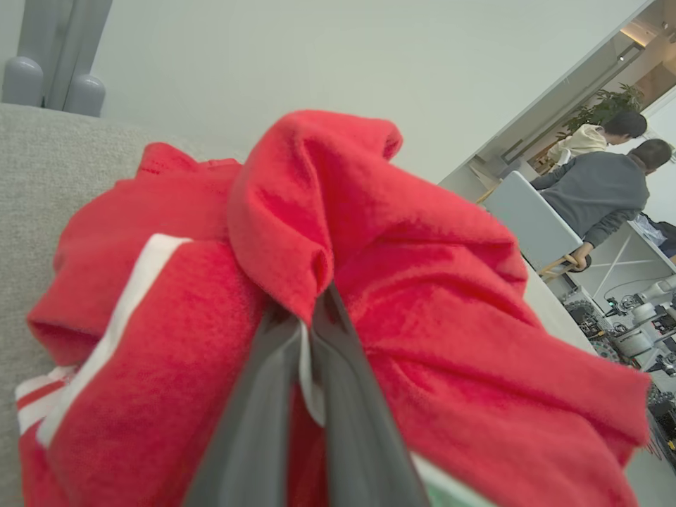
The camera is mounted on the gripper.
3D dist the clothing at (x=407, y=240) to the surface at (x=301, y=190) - 35 mm
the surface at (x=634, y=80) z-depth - 3520 mm
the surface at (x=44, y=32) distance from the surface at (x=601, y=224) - 2802 mm
